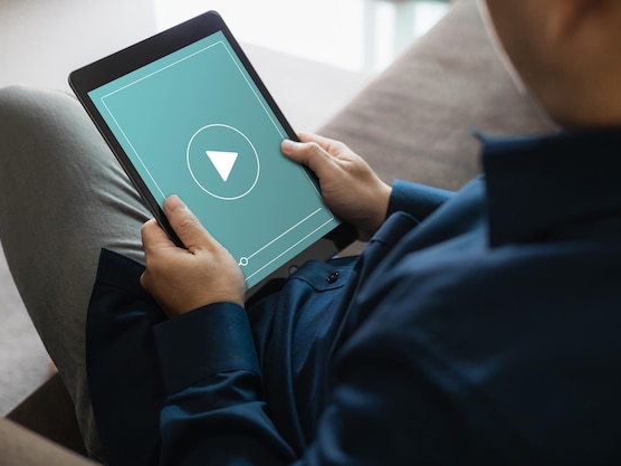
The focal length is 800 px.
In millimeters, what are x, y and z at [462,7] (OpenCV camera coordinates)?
(290, -430, 1511)

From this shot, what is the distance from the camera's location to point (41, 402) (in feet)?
3.61

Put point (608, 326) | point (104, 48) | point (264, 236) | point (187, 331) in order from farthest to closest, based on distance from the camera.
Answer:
point (104, 48)
point (264, 236)
point (187, 331)
point (608, 326)

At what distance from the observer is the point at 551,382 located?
426 mm

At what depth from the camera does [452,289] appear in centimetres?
46

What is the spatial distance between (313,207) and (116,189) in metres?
0.23

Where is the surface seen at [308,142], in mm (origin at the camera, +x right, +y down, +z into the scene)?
(-2, -103, 906)

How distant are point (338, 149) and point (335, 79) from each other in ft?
4.18

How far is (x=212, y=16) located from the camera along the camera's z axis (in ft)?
2.90

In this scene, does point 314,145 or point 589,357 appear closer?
point 589,357

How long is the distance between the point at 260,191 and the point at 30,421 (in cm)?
49

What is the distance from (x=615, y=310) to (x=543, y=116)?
848 millimetres

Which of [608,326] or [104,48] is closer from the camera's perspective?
[608,326]

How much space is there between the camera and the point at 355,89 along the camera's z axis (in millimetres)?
2129

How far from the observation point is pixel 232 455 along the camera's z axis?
638mm

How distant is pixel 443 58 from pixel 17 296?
86 cm

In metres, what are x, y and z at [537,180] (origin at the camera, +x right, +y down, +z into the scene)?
(0.14, -0.03, 0.47)

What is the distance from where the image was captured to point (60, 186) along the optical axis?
0.90 meters

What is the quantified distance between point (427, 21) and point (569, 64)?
2076mm

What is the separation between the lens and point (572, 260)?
435mm

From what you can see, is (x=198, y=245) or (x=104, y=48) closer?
(x=198, y=245)

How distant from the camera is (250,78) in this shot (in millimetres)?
906

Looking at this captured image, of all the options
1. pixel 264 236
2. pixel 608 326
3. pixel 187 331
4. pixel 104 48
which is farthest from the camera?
pixel 104 48
